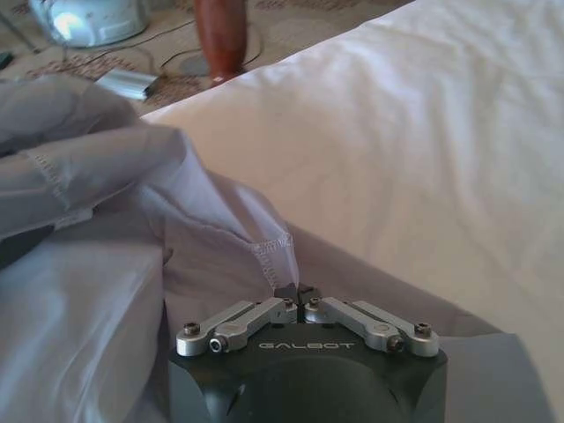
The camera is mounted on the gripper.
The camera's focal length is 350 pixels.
Tell me which of the surface at <452, 336> and the surface at <471, 14> is more distant from the lens. Answer in a sentence. -> The surface at <471, 14> lies farther out.
Work out how far the clothes at <203, 229> is from the camera's viewpoint. Answer in a sentence. -> The depth is 25.2 cm.
Less than 60 cm from the camera: is that where the surface at <390, 181> is? Yes or no? -> Yes
The surface at <255, 222> — depth? Answer in a sentence. -> The surface at <255, 222> sits about 24.8 cm away.
Does the gap between the lens and the surface at <92, 56> exceed 400 cm? Yes or no? -> No
Say the depth of the surface at <198, 280>. Tell me briefly. -> Approximately 24.2 cm.
How far does the surface at <499, 240> lie from the point of view of this shot? Tell me briefly. -> About 32.4 cm.
Tell me the distance between the surface at <198, 280> and the clothes at <203, 229>. Tell me briefly. -> roughly 3.7 cm
